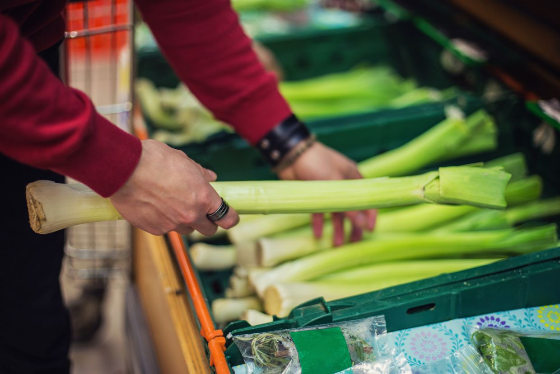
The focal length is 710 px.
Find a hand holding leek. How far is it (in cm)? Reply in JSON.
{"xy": [248, 196], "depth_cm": 69.8}
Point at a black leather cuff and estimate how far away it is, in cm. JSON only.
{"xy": [282, 139], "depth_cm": 79.1}
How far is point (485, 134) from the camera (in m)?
1.00
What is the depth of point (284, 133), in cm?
79.0
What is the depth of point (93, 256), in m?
1.15
